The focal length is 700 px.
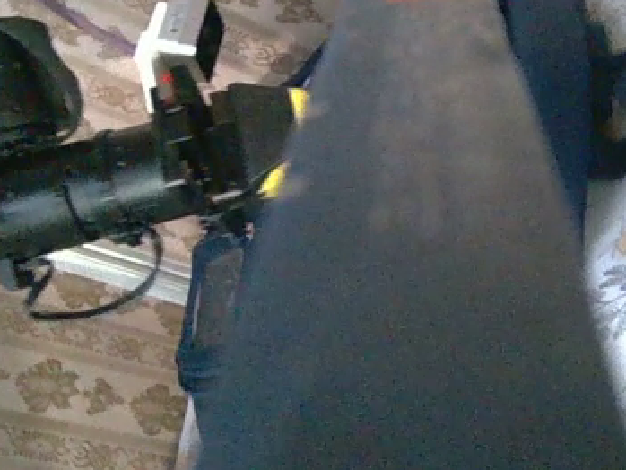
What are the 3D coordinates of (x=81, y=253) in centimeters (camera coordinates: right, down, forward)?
(-30.7, 2.3, 99.8)

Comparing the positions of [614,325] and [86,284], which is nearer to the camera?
[614,325]

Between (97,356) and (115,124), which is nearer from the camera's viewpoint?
(115,124)

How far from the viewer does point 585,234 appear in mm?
339

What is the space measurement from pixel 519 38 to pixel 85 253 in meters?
0.791

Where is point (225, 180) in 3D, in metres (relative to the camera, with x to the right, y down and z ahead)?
(-0.046, -0.030, 0.383)

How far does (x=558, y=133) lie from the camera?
314mm

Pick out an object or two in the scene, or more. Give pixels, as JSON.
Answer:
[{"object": "blue book", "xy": [408, 286]}]

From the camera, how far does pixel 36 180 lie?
1.246 ft

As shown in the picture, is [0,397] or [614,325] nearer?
[614,325]

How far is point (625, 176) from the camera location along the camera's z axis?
1.067 ft

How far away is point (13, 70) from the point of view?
37.7 centimetres

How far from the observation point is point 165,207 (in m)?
0.386

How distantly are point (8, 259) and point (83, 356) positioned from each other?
0.593 metres

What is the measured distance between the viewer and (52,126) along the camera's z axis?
0.391 metres

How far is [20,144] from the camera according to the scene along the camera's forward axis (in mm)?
386

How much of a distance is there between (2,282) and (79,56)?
410 mm

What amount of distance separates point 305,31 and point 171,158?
1.217 feet
